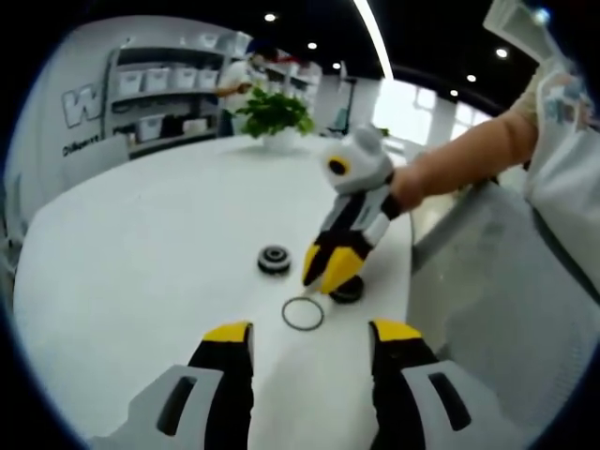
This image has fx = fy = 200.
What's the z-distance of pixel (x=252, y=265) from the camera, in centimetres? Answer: 25.1 centimetres
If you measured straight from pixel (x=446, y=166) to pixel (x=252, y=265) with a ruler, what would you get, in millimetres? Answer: 312 millimetres
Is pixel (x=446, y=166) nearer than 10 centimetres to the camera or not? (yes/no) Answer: No
